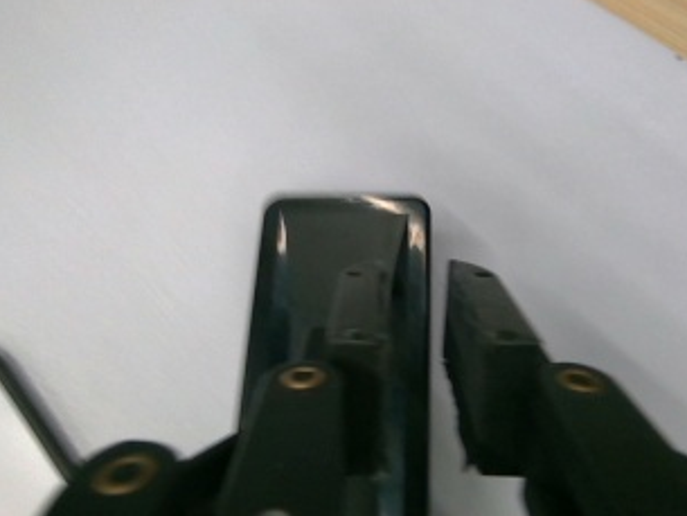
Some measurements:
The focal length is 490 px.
> What's the range from the camera to the spot at pixel [23, 219]? Measure in millimeters. No need to be exact.
Its depth is about 186 mm.
> Compute the depth of the spot at pixel [661, 386] in camera coordinates. Measure in millimeters. No need to be exact.
Roughly 136 mm.
> Depth of the spot at pixel [478, 111] from the viewer? Measure in millimeters. No need to be exact.
175 mm from the camera.
> If I'm looking through this camera, how far away is the spot at pixel [34, 285]? Measure in millimeters. No need to be exact.
About 176 mm.
> Looking at this photo, what's the depth of the spot at pixel [12, 233]? Measure in millimeters. No need to be exact.
Roughly 185 mm.
> Tell me the distance between the camera and the spot at pixel [75, 321]. Measure in millimeters. No need to be exact.
Looks like 169 mm.
> Has the spot at pixel [221, 390] got more than 60 mm of space between it and the camera?
yes
